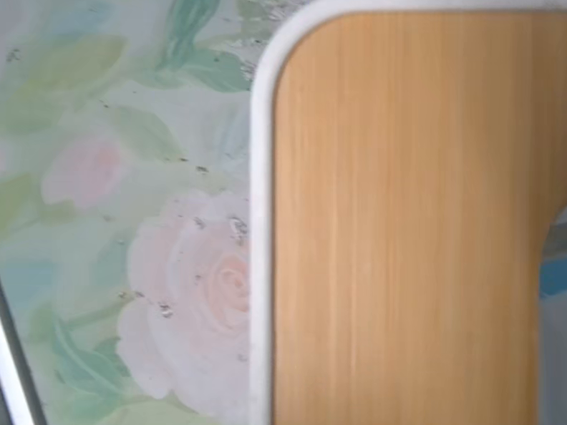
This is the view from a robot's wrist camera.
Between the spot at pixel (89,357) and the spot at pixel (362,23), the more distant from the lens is the spot at pixel (89,357).
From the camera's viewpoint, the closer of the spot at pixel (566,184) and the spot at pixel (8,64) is the spot at pixel (566,184).
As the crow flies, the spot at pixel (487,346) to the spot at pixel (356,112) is 38 mm.
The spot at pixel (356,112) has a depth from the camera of 73 mm.
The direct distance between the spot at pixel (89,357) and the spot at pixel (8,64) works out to 157 mm.
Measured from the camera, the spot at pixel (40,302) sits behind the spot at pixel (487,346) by 221 mm.
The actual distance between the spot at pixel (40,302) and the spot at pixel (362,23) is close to 265 mm.
